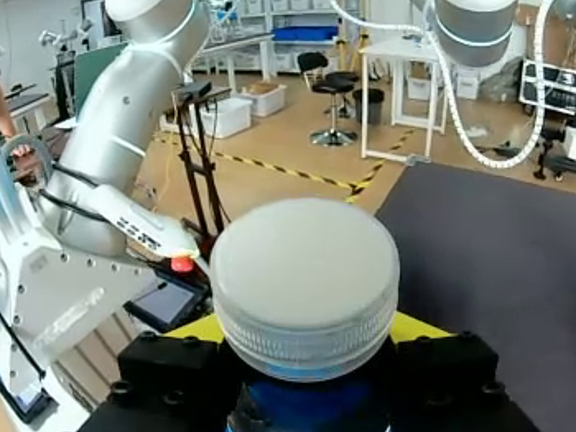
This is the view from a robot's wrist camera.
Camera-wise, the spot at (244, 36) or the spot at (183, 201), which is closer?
I'd say the spot at (183, 201).
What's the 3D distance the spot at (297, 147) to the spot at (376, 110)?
Approximately 0.75 m.
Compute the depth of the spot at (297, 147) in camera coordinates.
I'd say 2.52 m.
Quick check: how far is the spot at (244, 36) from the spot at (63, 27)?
It comes to 3.81 m.
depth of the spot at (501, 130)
It's about 2.60 m away.
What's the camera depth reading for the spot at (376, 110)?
I'd say 2.67 m.
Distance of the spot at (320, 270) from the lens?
Around 0.08 m.
